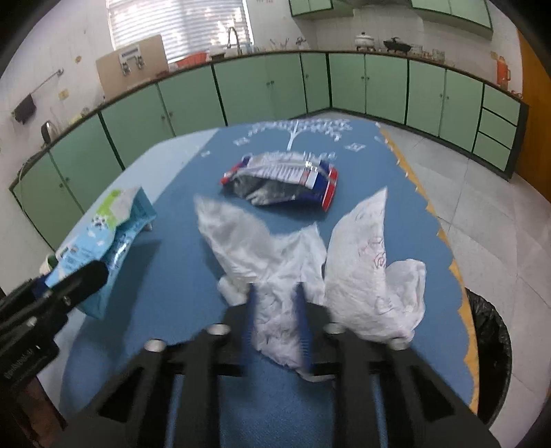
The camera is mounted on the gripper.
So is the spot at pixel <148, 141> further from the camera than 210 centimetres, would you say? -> No
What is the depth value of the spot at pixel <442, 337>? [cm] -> Approximately 9.3 centimetres.
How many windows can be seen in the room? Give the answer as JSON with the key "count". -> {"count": 1}
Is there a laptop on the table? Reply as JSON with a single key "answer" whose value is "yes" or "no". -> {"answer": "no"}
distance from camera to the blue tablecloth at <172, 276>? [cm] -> 16.1 centimetres, roughly.
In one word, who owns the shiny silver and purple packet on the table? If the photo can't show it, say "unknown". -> Unknown
